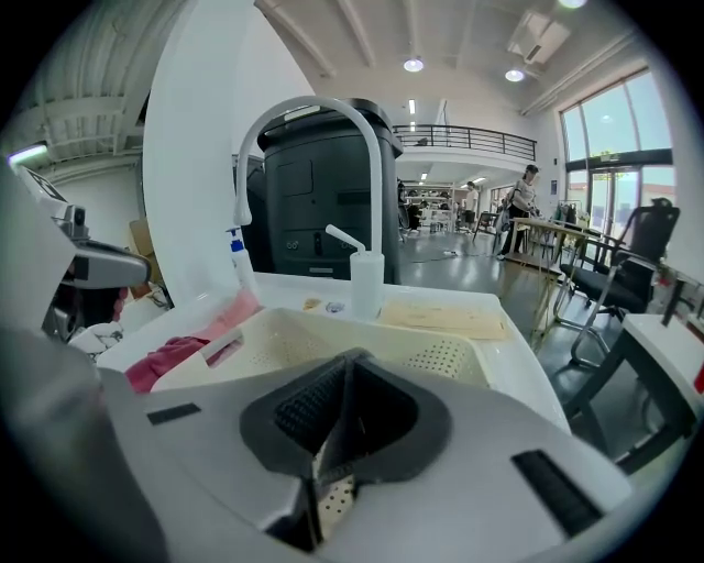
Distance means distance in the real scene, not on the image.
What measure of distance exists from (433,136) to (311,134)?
18.254 ft

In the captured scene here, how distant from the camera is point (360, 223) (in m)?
0.546

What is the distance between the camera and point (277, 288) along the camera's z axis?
0.396m

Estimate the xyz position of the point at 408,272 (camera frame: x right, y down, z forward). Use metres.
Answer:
(0.644, -0.075, 1.920)

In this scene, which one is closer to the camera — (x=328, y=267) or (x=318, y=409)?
(x=318, y=409)

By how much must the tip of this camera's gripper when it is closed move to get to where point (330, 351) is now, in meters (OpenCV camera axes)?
(-0.036, 0.079, 0.177)

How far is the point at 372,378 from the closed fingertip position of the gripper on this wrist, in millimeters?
34

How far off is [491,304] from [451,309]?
0.094 metres

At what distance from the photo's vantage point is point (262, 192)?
2.736 ft

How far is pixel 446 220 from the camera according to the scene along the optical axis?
12.215ft

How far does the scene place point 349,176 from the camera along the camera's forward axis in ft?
1.613

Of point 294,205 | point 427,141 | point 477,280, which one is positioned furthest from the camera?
point 427,141

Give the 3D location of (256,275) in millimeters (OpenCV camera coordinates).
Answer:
(-290, -9, 451)

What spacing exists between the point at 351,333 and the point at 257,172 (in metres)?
1.024

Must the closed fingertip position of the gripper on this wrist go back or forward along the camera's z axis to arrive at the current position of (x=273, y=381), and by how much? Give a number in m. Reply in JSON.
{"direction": "back", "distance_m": 0.044}

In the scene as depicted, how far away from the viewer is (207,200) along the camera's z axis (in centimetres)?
34.9

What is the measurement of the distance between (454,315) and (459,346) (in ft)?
0.191

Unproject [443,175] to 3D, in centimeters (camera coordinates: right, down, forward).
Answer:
(265.9, -307.4, 413.0)

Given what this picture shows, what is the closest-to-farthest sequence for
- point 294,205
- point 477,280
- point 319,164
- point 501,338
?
point 501,338 → point 319,164 → point 294,205 → point 477,280

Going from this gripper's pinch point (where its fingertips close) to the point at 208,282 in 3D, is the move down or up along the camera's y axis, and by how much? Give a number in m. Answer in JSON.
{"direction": "up", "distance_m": 0.043}

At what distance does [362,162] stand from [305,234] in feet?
1.061

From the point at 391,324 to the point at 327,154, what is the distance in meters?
0.553

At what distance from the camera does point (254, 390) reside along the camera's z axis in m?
0.052

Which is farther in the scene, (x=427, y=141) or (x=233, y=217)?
(x=427, y=141)

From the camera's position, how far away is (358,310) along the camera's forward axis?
0.288 meters

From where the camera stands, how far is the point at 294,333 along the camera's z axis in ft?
0.976

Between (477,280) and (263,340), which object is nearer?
(263,340)
